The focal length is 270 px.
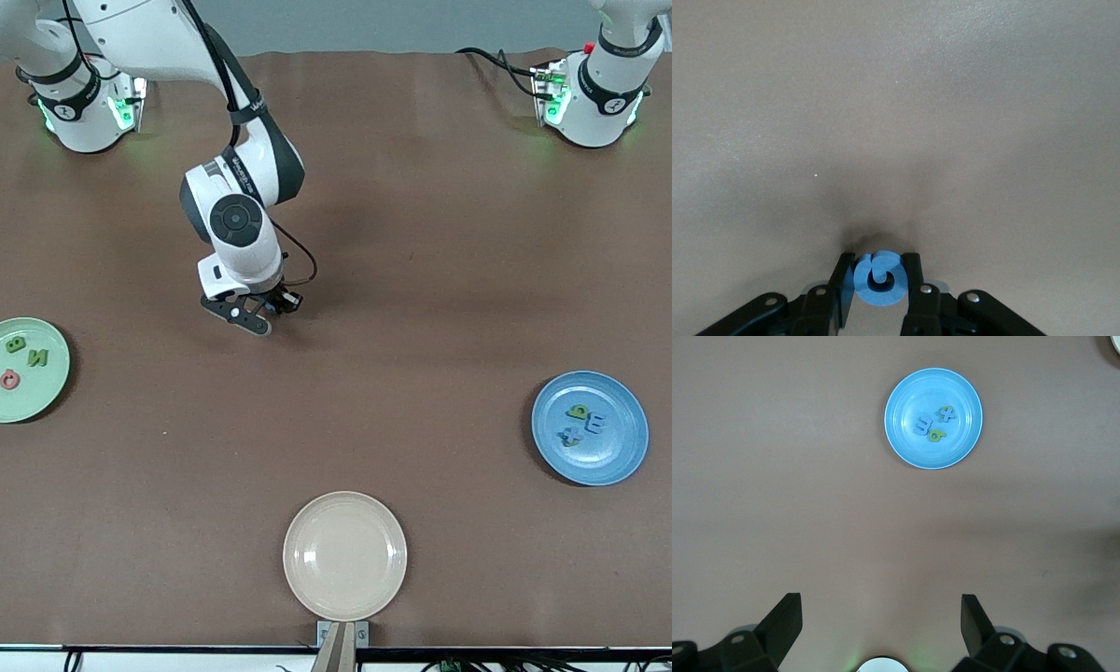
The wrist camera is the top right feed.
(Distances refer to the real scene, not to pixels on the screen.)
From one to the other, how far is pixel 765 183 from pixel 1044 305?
0.181m

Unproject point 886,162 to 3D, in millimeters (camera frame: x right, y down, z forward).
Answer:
(-6, -3, 145)

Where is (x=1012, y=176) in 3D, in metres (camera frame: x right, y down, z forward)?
(0.063, 0.004, 0.149)

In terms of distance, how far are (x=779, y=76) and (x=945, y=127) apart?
0.291 ft

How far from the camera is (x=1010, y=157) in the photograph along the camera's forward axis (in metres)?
0.147

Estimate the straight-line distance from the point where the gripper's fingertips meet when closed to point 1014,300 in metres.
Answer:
0.085

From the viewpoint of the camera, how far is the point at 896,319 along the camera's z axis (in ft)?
0.541

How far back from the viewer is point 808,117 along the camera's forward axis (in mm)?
139

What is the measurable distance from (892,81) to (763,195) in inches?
3.61

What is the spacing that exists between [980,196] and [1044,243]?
50 millimetres

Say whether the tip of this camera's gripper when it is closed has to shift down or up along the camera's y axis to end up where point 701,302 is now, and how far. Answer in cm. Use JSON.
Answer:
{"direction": "down", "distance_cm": 1.9}

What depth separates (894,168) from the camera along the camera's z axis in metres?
0.146

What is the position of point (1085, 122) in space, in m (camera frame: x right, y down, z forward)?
(0.101, -0.025, 0.145)

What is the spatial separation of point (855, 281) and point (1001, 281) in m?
0.087

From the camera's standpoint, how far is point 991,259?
6.26 inches

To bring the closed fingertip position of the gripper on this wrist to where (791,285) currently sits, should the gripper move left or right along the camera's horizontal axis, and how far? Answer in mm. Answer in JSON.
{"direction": "left", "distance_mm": 51}

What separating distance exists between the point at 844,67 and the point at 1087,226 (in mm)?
163

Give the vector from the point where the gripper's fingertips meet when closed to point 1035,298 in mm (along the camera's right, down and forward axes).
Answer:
(95, 20, 1)

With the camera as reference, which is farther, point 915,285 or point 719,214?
point 719,214

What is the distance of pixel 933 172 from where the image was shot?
14.7cm

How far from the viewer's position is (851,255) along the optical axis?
0.153 metres

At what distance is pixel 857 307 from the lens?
0.162 meters

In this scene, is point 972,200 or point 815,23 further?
point 972,200

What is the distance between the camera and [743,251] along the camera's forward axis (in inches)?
6.02

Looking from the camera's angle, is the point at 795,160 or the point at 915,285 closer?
the point at 915,285
